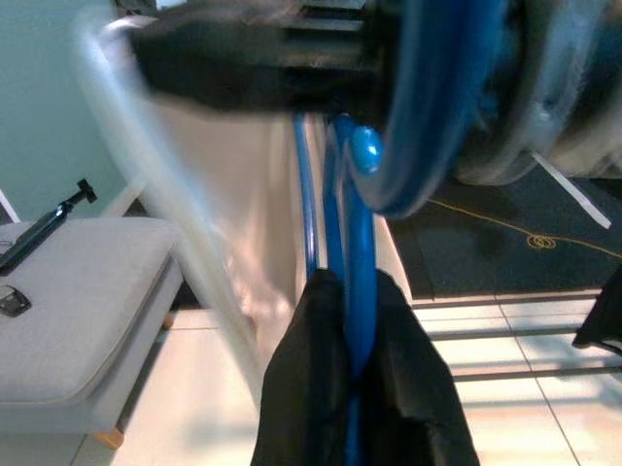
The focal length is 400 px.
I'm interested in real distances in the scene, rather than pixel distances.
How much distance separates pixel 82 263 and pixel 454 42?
986 millimetres

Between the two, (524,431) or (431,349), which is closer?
(431,349)

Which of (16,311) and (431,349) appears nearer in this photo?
(431,349)

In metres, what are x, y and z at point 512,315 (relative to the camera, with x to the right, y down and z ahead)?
(0.579, 0.236, 1.132)

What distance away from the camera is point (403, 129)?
0.269ft

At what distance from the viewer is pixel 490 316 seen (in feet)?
3.78

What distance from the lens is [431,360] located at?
0.07 m

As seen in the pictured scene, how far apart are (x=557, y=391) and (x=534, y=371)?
0.06 meters

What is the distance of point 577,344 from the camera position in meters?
1.01

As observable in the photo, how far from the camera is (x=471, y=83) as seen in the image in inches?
3.13

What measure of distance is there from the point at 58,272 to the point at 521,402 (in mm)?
1120

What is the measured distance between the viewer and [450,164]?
8.5cm

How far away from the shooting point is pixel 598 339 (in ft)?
3.09

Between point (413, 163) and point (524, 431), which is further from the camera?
point (524, 431)

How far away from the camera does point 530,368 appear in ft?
3.32

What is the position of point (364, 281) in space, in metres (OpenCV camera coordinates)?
(0.009, 0.008, 0.067)

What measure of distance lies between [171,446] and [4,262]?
21.72 inches

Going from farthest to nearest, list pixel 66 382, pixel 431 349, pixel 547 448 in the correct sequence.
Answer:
pixel 547 448, pixel 66 382, pixel 431 349

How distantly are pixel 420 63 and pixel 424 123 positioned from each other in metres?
0.01

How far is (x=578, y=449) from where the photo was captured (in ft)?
2.75

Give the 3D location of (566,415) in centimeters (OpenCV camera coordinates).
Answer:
(58.8, 42.2, 90.6)

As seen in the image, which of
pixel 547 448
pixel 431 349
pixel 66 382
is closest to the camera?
pixel 431 349

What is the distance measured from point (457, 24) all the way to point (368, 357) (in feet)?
0.21
